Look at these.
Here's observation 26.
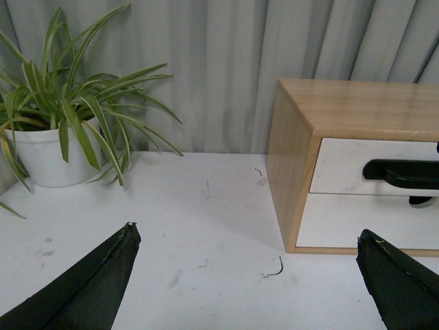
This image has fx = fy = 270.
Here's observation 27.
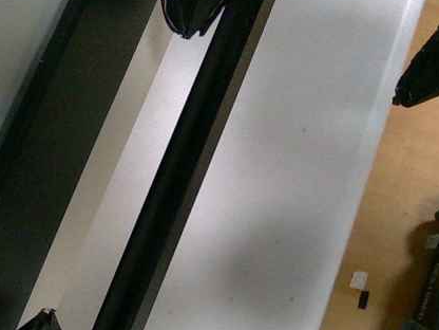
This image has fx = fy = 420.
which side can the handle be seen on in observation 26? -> Right.
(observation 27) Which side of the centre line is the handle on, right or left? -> Left.
